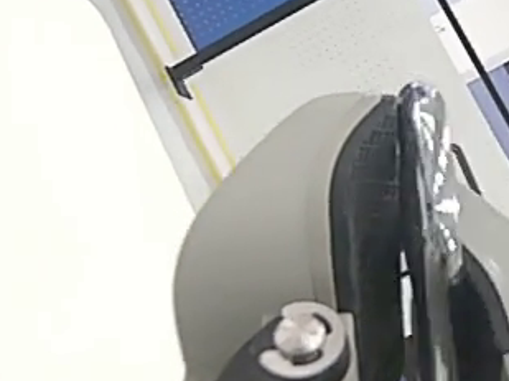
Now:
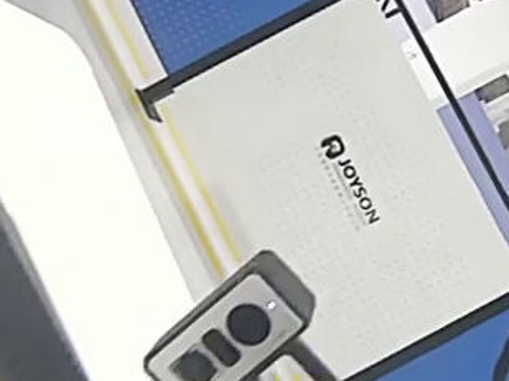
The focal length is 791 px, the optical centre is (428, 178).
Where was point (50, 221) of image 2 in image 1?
[75, 190]
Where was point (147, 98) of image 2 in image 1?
[176, 75]
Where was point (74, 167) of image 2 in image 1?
[100, 136]
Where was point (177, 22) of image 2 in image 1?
out of view
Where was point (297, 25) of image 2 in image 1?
out of view
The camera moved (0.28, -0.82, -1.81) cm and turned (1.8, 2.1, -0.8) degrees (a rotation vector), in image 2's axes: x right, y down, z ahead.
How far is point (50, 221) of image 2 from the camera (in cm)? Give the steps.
Same point in image 1: (75, 190)
Lens distortion: too large to triangulate
Depth ≈ 47.3 cm
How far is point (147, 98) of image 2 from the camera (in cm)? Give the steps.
Same point in image 1: (176, 75)
Lens distortion: small
Corrected for the turn = (176, 75) rotated by (-1.8, -2.1, 0.8) degrees = (146, 95)
Parallax in y = 95 - 98 = -3 px, too small to triangulate
Depth ≈ 322.2 cm
